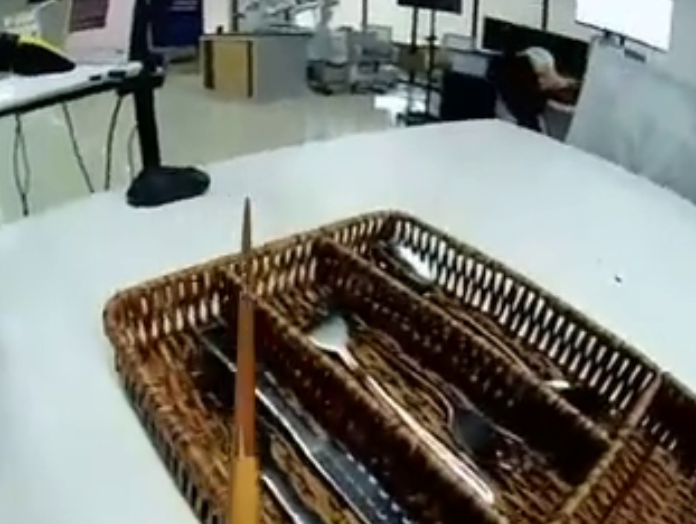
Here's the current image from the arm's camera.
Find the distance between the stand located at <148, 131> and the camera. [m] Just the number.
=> 0.736
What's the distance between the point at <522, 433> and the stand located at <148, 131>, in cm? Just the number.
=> 72.8
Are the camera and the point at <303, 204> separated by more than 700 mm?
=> Nope.
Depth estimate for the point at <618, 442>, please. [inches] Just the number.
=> 7.8
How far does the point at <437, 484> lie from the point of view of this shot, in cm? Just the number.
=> 18.6
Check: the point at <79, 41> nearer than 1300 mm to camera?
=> Yep.
